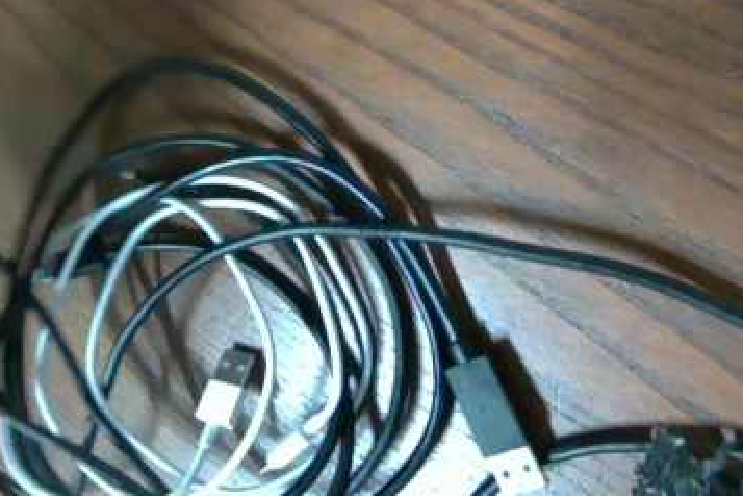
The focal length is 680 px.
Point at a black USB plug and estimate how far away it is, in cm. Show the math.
Position in the image: (490, 413)
Endpoints: (466, 360), (525, 493)
Span in pixels = √((525 − 466)² + (493 − 360)²) = 145 px
True span ≈ 4.2 cm
Distance from the camera = focal length × true span / span in pixels = 680 × 4.2 / 145 = 19.7 cm
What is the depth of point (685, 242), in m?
0.16
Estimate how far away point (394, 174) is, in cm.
19.9
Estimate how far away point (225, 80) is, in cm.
22.4
